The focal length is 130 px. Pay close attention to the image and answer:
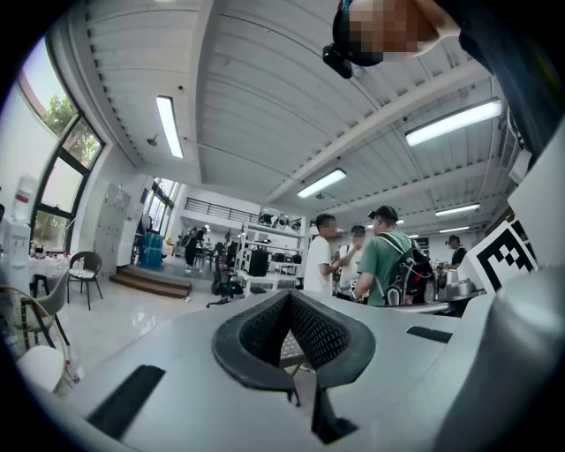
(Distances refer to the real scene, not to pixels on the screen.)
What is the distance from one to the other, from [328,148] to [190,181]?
3.177 m

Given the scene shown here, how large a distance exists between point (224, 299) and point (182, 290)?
0.927 m

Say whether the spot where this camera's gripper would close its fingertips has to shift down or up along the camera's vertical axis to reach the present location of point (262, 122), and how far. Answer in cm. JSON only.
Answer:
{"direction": "up", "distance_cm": 140.0}

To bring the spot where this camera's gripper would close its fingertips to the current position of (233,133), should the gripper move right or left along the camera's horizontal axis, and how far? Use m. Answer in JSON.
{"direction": "left", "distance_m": 0.763}

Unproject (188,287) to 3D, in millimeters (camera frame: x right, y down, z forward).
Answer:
(-2029, 1317, 2305)

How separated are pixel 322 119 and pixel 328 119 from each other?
75 millimetres

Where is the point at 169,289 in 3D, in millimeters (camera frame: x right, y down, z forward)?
(-2233, 1249, 1969)

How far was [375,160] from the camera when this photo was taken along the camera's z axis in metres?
1.798

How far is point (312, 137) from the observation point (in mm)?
1641

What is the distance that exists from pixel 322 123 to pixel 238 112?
105.9cm

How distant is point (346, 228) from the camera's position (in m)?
5.082

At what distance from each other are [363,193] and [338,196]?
60.9 centimetres

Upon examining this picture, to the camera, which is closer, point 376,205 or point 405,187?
point 405,187

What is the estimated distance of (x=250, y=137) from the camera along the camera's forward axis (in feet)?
5.691

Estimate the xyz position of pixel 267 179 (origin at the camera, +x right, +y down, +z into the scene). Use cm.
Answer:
(-37.2, -101.8, 286.7)

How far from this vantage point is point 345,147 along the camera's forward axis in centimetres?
152.8

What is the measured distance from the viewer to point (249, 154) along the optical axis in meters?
2.103

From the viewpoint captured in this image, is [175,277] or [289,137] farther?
[175,277]

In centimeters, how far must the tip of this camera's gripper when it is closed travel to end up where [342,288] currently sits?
168.2

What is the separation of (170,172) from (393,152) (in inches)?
179.86

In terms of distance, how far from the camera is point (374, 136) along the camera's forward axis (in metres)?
1.388

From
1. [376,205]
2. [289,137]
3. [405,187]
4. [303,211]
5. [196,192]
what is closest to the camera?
[289,137]

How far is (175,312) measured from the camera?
1452 millimetres

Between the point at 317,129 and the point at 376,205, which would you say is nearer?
the point at 317,129

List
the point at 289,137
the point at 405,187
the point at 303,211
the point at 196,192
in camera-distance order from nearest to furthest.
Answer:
the point at 289,137 → the point at 405,187 → the point at 303,211 → the point at 196,192

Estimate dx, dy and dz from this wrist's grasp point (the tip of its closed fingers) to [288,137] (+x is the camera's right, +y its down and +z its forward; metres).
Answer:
(0.044, -1.309, 1.586)

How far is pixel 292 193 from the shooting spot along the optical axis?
11.218 feet
